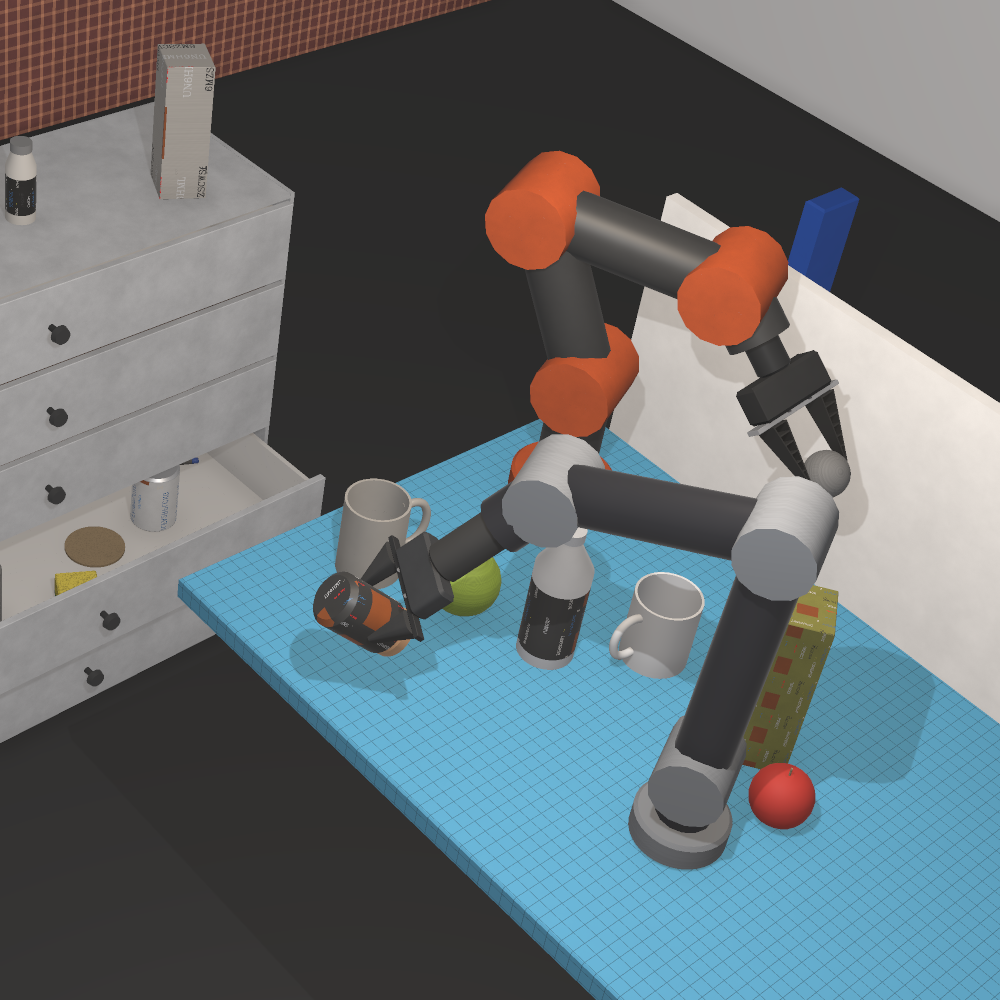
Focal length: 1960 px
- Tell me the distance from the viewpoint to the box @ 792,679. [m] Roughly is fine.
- approximately 2.1 m
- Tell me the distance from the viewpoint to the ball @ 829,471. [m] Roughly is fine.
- approximately 2.3 m
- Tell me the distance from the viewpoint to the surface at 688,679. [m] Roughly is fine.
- approximately 2.2 m
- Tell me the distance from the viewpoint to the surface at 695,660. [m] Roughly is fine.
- approximately 2.3 m
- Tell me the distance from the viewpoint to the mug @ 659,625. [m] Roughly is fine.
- approximately 2.2 m
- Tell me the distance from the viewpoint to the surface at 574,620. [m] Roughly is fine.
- approximately 2.2 m
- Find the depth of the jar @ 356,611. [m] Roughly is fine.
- approximately 2.0 m
